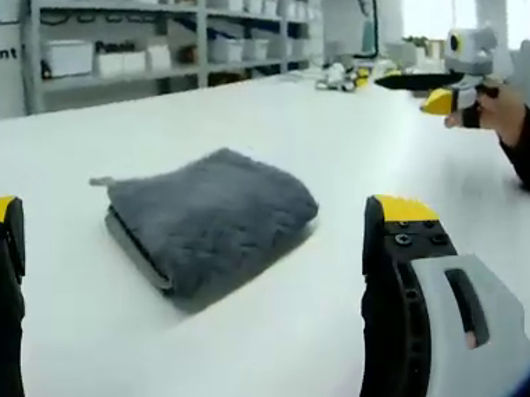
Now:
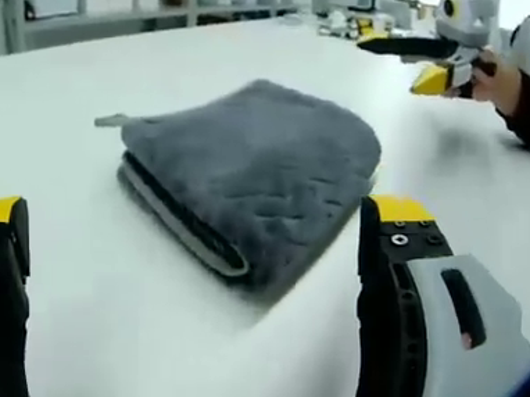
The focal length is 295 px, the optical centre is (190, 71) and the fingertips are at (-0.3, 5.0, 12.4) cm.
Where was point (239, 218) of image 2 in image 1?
[168, 249]
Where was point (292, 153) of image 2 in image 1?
[222, 207]
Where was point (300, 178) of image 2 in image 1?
[222, 225]
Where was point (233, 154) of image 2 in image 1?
[178, 207]
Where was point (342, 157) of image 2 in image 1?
[265, 211]
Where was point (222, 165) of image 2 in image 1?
[167, 215]
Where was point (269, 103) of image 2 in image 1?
[225, 168]
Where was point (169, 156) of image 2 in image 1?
[136, 208]
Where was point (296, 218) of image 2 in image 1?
[211, 252]
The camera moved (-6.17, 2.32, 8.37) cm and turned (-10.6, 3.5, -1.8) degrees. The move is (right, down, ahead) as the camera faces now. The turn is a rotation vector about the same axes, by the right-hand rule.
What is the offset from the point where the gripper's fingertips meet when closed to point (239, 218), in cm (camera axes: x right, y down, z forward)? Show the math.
Same point in image 1: (168, 249)
Lens distortion: too large to triangulate
Depth by eye ≈ 14.5 cm
Right of the camera ≈ 2.7 cm
Down from the camera ≈ 8.0 cm
From the fingertips = (right, down, depth) - fingertips = (2.7, 8.0, 14.5) - (-0.3, 5.0, 12.4) = (3.0, 3.0, 2.1) cm
Between the fingers? no
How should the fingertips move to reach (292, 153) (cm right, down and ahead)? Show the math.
Same point in image 1: (222, 207)
Lens distortion: large, but it mostly cancels out here
Corrected for the turn = (222, 207) rotated by (10.6, -3.5, 1.8) degrees = (199, 146)
Disparity in x = 199 - 292 = -93 px
Pixels from centre = 199 - 190 = 9 px
Depth = (focal length × move right - pixels from centre × move ahead) / disparity = (295 × (-6.17) - 9 × 8.37) / (-93) = (-1820.15 - 75.33) / (-93) = -1895.48 / (-93) = 20.4 cm
Right of the camera ≈ 7.6 cm
Down from the camera ≈ 6.1 cm
From the fingertips = (right, down, depth) - fingertips = (7.6, 6.1, 20.4) - (-0.3, 5.0, 12.4) = (7.9, 1.1, 8.0) cm
Between the fingers? no
